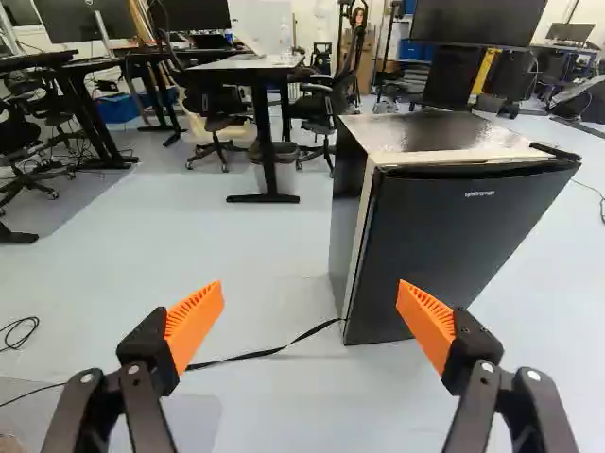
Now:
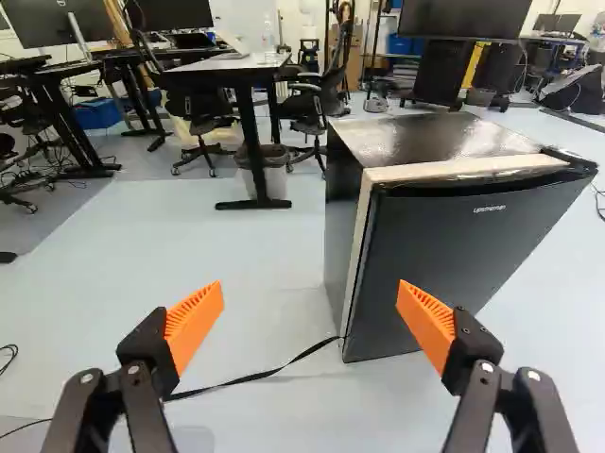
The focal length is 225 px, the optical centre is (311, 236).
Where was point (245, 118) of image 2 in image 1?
[259, 115]
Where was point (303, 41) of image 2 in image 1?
[317, 45]
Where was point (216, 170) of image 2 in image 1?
[228, 165]
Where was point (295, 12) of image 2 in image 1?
[310, 16]
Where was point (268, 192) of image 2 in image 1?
[278, 187]
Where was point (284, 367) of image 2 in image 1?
[287, 346]
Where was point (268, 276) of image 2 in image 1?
[275, 265]
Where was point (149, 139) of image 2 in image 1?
[165, 134]
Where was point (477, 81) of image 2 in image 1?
[488, 87]
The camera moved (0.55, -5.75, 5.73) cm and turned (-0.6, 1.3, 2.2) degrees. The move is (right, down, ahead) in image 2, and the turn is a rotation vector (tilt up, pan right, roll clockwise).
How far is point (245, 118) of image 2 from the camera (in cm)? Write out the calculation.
Same point in image 1: (259, 115)
Lens distortion: small
With the camera's turn undone = (259, 115) rotated by (0.6, -1.3, -2.2) degrees = (249, 113)
Parallax in y = 113 − 118 = -5 px, too small to triangulate
Depth ≈ 115.3 cm
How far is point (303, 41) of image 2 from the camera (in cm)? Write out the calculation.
Same point in image 1: (317, 45)
Lens distortion: small
With the camera's turn undone = (317, 45) rotated by (0.6, -1.3, -2.2) degrees = (304, 41)
Parallax in x = 304 − 303 = 1 px, too small to triangulate
Depth ≈ 295.1 cm
